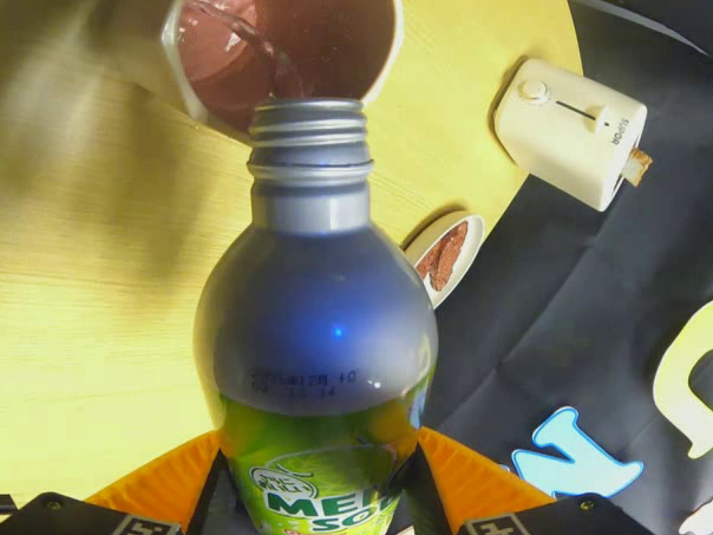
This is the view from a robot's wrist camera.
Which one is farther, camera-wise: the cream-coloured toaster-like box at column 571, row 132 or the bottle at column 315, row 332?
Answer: The cream-coloured toaster-like box is more distant.
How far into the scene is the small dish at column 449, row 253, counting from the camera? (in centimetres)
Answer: The small dish at column 449, row 253 sits about 54.8 cm away.
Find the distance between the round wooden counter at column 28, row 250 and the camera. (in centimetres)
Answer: About 17.7 cm from the camera.
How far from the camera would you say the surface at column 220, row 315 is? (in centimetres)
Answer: Around 8.3 cm.
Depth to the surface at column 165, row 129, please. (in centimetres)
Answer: Somewhere near 20.1 cm.
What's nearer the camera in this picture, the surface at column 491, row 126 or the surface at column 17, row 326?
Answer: The surface at column 17, row 326 is closer.
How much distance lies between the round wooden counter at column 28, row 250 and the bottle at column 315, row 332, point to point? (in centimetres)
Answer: Looks like 22.0 cm.
